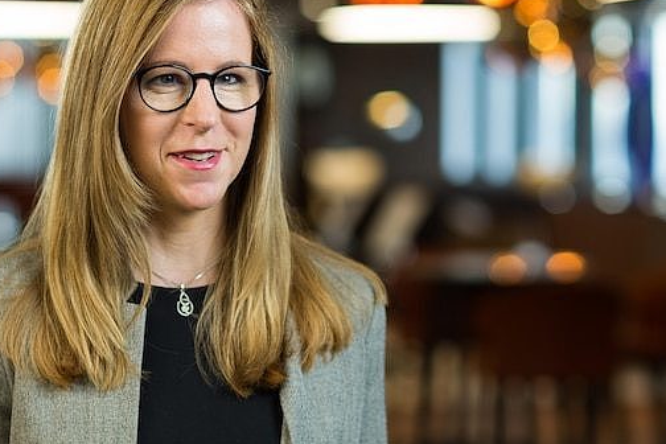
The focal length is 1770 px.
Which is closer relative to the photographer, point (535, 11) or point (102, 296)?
point (102, 296)

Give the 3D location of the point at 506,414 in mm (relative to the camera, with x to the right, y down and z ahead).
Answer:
(1129, 1250, 11492)

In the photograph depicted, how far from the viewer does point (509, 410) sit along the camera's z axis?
11.7m

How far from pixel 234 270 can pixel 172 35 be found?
10.9 inches

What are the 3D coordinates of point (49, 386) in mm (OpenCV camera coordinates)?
(-295, 171, 1827)

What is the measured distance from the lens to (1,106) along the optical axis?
28093 millimetres

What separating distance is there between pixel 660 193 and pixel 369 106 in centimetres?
430

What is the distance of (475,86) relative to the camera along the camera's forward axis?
23593 mm

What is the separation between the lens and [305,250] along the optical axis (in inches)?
80.6

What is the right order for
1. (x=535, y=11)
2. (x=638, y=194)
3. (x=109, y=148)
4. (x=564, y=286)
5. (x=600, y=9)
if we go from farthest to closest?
1. (x=638, y=194)
2. (x=600, y=9)
3. (x=535, y=11)
4. (x=564, y=286)
5. (x=109, y=148)

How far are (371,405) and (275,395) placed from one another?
15 cm

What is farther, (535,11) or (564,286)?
(535,11)

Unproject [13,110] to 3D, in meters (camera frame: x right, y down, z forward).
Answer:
(-5.10, -1.79, 28.16)

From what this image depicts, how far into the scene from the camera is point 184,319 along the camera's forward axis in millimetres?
1954

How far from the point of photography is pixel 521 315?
7.05 meters

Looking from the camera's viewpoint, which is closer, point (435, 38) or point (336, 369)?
point (336, 369)

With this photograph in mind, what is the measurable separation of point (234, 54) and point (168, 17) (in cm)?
9

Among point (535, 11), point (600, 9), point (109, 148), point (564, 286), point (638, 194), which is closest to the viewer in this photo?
point (109, 148)

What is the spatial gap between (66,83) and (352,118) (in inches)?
847

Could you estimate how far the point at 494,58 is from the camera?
1787 centimetres

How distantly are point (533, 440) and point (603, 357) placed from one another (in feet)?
3.05

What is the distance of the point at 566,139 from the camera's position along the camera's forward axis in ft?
75.3

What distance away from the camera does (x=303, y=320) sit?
6.42ft
